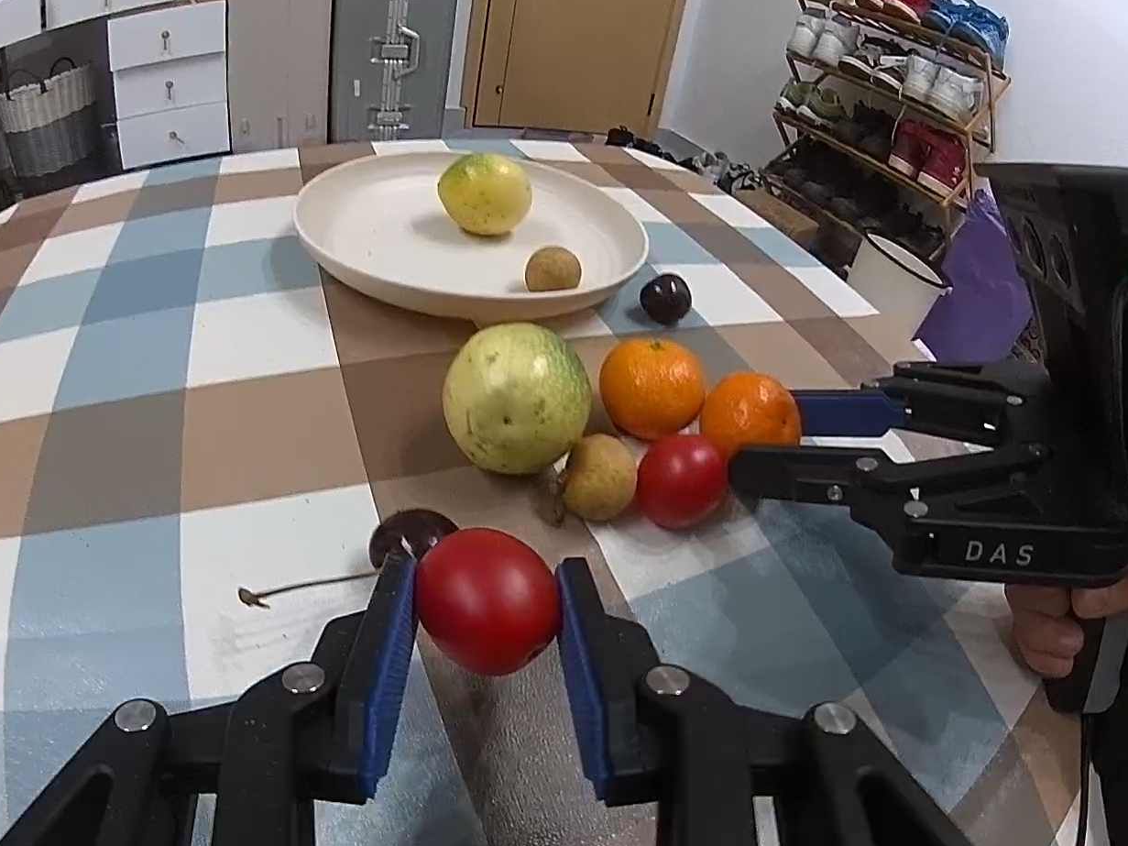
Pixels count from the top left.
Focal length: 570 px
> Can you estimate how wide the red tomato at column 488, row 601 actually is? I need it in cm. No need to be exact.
3 cm
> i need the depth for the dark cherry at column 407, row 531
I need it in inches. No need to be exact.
6 in
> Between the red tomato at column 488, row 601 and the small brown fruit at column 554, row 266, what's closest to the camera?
The red tomato
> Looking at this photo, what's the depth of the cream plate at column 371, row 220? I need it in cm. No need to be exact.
32 cm
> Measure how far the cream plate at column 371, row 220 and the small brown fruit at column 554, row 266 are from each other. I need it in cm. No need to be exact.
13 cm
